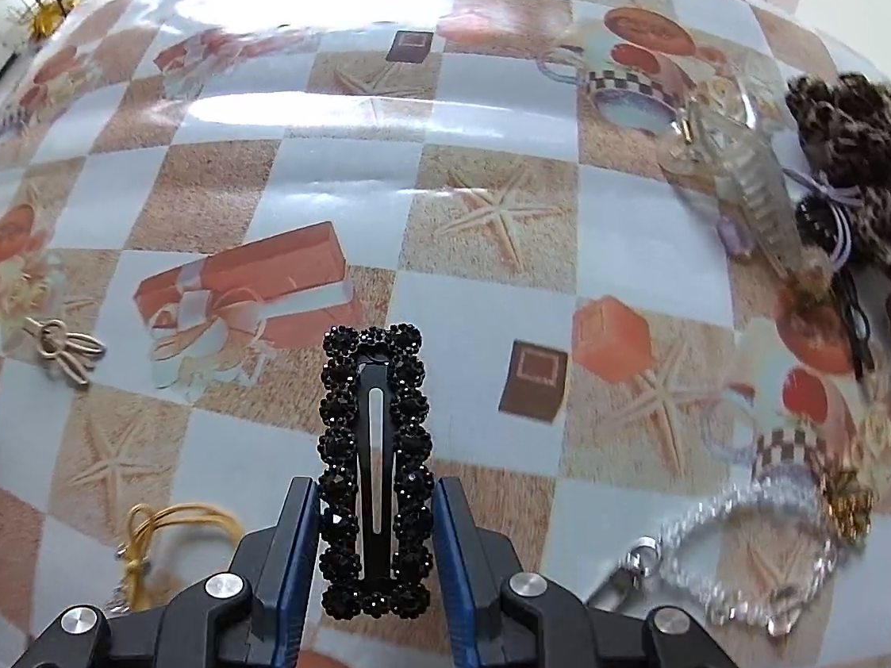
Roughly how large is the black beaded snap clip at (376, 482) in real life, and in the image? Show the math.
True span ~ 7.8 cm
Opposite edges: (374, 328), (378, 617)
Span in the image = sqrt((378 - 374)**2 + (617 - 328)**2) = 289 px
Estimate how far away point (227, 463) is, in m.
0.17
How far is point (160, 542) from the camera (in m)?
0.16
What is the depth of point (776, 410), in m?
0.14
